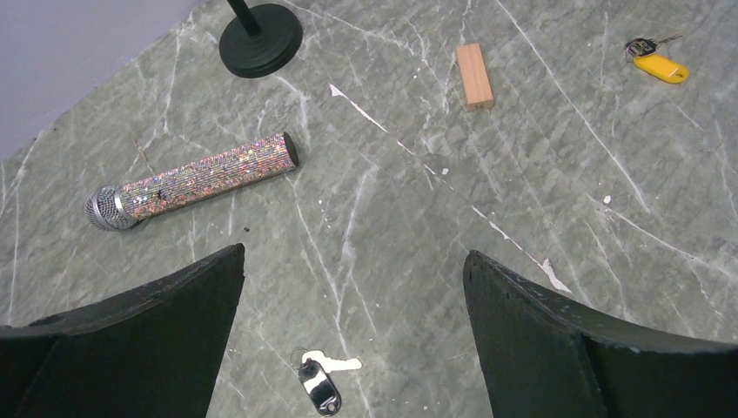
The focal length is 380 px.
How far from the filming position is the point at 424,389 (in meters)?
0.303

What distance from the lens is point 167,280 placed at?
10.5 centimetres

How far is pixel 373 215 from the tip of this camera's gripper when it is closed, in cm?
21.8

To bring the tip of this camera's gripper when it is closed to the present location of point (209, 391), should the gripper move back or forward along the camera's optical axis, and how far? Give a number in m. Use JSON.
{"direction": "back", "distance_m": 0.030}

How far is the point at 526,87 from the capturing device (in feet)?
1.251

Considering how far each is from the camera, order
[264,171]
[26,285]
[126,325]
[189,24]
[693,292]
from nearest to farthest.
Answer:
[126,325] < [693,292] < [264,171] < [26,285] < [189,24]

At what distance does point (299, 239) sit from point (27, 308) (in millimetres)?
326

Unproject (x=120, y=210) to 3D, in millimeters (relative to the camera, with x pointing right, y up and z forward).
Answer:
(-258, 1, 389)

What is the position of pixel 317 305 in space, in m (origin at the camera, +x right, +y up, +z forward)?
(-0.047, -0.087, 0.348)

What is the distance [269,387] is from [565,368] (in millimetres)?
313

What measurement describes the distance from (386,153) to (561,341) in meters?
0.327

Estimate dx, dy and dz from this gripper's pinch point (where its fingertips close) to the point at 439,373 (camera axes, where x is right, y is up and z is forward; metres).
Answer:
(0.065, -0.114, 0.156)

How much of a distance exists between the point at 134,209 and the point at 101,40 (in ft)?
0.900

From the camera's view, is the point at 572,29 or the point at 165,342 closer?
the point at 165,342

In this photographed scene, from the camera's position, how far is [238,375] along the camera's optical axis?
0.340 metres

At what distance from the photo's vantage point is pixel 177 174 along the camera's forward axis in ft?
1.272

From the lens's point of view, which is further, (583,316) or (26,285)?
(26,285)

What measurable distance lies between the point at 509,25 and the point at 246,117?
31.8cm

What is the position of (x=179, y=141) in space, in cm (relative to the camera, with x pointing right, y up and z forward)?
(-23.0, 8.5, 45.7)

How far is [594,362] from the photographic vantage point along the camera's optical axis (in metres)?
0.063

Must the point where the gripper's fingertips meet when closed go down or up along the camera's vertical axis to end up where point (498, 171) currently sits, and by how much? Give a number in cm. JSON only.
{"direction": "up", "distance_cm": 5.5}

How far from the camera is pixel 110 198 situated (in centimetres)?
38.7

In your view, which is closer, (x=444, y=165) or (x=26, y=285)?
(x=444, y=165)

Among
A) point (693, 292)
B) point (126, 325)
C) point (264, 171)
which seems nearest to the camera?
point (126, 325)

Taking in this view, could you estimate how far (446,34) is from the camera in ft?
1.403

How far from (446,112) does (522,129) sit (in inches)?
3.02

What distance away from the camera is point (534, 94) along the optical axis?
1.234 feet
